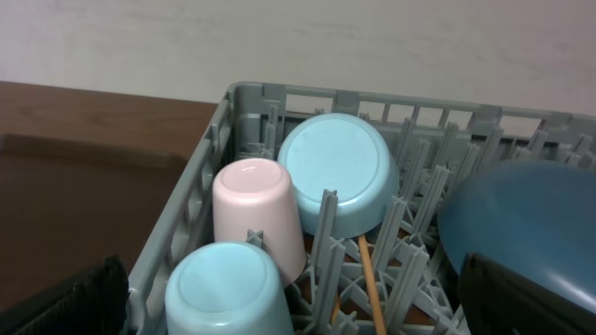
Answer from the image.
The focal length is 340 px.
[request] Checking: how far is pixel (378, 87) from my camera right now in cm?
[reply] Around 58.9 centimetres
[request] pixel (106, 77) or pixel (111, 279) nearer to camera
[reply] Pixel (111, 279)
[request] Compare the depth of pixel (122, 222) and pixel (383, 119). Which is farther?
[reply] Pixel (383, 119)
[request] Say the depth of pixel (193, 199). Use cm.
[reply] Around 25.9 centimetres
